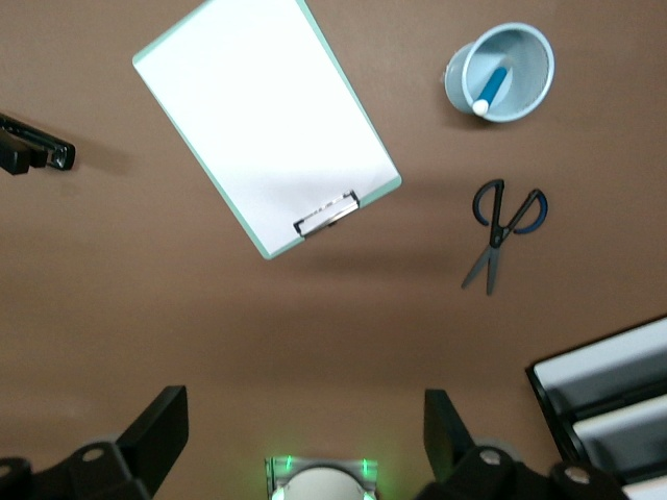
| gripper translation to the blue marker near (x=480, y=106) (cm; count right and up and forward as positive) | 15.5, 17.4, 24.8 |
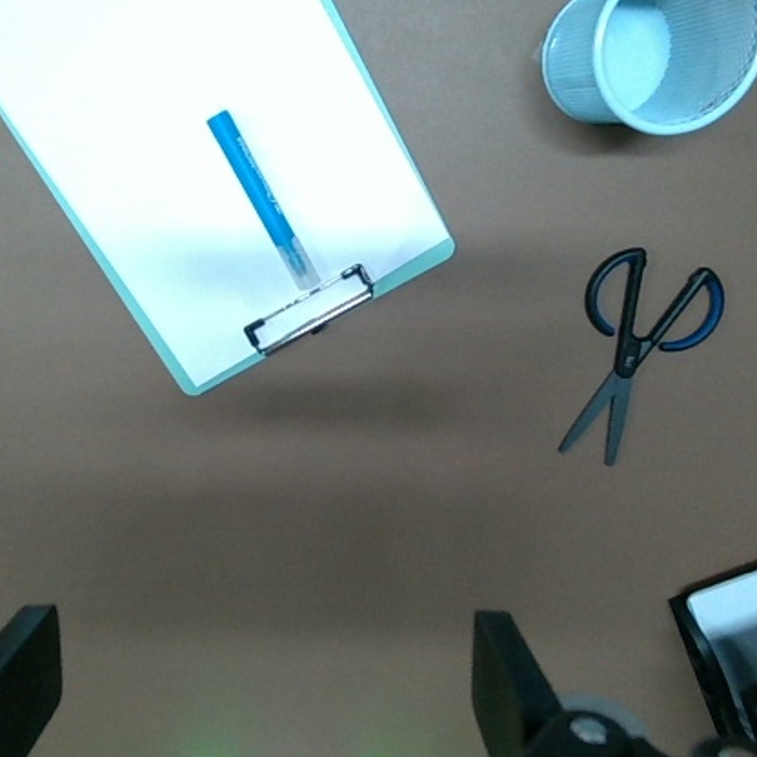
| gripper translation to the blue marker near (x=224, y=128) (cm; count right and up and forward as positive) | -4.7, 18.2, 30.9 |
